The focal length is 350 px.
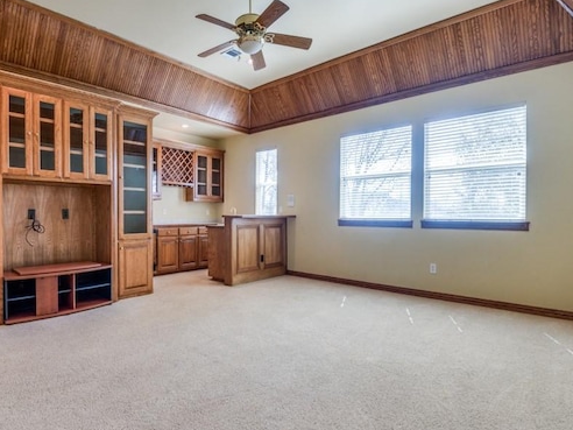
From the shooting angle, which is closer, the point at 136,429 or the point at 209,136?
the point at 136,429

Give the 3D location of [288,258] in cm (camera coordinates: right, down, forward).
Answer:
(1, 81, 663)

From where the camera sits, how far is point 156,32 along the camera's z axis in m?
4.30

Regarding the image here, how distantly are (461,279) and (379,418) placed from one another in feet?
10.9

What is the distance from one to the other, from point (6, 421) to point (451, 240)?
490 cm

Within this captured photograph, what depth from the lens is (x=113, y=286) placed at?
4.37 meters

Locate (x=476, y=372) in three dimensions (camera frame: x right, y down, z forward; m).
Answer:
(1.38, 1.16, 2.70)

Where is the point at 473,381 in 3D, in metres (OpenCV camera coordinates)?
(1.28, 1.16, 2.54)

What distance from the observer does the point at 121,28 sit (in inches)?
164

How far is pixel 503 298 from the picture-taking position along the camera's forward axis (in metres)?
4.53

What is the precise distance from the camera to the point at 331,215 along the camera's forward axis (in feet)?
19.9

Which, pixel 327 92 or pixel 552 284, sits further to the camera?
pixel 327 92

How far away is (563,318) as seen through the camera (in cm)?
415

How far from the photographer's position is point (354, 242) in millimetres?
5772

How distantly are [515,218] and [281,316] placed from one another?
119 inches

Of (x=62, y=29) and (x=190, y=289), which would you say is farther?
(x=190, y=289)

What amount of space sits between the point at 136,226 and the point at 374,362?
11.6ft

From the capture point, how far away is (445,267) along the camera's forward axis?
4940mm

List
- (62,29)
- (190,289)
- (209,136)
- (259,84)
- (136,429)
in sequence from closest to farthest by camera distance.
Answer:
1. (136,429)
2. (62,29)
3. (190,289)
4. (259,84)
5. (209,136)

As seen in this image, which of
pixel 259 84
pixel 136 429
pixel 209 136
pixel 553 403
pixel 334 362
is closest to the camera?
pixel 136 429

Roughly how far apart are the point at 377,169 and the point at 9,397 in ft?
16.6

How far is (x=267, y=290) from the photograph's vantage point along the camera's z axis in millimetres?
5255

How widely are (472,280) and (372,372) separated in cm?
275
